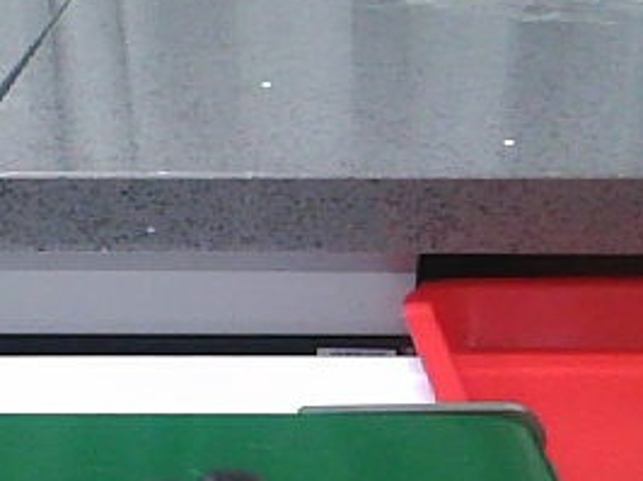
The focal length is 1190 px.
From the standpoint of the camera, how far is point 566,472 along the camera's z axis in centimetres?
49.3

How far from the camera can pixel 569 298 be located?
576mm

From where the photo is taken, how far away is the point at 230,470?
35.8cm

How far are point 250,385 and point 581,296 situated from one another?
161 millimetres

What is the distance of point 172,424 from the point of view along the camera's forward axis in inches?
14.98

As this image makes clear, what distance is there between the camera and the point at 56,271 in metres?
0.555

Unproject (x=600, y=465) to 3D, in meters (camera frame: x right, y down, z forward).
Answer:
(0.112, 0.091, 0.501)

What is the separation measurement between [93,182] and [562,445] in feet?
0.760

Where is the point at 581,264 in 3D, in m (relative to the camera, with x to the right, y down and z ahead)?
(0.121, 0.011, 0.581)

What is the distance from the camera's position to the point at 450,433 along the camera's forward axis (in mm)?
383

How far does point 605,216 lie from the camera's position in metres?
0.554

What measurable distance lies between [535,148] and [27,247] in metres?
0.244

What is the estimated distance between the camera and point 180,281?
56.5 cm

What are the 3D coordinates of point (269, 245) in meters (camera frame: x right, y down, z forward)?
(-0.024, 0.002, 0.547)

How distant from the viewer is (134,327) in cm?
57.5

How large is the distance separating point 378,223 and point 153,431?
0.201 meters
